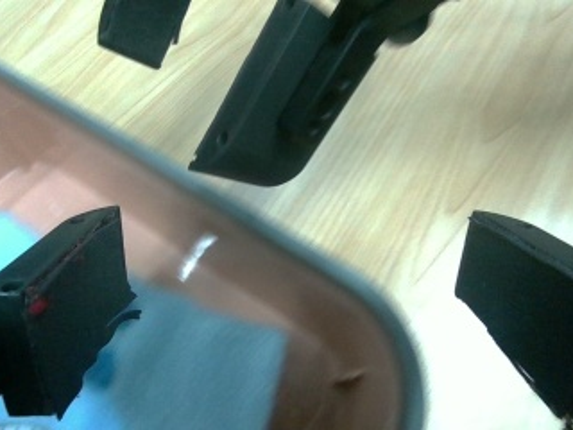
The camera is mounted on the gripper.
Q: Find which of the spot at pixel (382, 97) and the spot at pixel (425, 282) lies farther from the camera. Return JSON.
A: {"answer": "spot at pixel (382, 97)"}
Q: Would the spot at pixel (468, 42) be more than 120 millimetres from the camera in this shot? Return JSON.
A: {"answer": true}
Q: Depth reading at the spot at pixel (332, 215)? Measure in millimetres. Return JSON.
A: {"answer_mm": 231}
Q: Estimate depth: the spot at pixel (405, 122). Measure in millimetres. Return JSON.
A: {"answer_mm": 260}
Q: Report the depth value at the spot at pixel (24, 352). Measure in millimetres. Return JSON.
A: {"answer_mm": 58}
